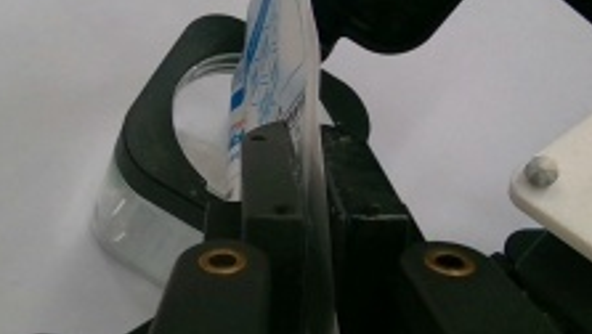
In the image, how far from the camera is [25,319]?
0.20m

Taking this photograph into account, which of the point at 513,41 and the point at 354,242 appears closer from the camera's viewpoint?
the point at 354,242

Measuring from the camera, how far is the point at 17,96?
0.788 feet

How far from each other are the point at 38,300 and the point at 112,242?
3.5 centimetres

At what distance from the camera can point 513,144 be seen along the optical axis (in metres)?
0.36

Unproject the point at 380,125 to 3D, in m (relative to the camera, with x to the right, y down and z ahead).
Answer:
(0.046, -0.023, 0.324)

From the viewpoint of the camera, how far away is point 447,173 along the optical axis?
1.079ft

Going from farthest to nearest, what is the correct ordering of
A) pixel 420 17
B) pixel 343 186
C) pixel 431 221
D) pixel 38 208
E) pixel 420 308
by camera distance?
pixel 431 221 > pixel 38 208 > pixel 420 17 > pixel 343 186 > pixel 420 308

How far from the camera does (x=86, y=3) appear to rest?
27.7 cm

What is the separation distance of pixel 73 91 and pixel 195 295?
8.31 inches

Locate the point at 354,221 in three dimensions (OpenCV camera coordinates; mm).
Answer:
(8, 8, 81)

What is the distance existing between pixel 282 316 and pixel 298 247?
11 millimetres

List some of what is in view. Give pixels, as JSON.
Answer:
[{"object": "white printed pouch", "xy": [274, 46]}]

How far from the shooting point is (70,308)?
21.2cm

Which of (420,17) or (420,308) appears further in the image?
(420,17)

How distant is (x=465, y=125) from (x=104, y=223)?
22.6cm

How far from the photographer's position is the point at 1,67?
24.3 cm

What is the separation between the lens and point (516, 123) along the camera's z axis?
0.37 metres
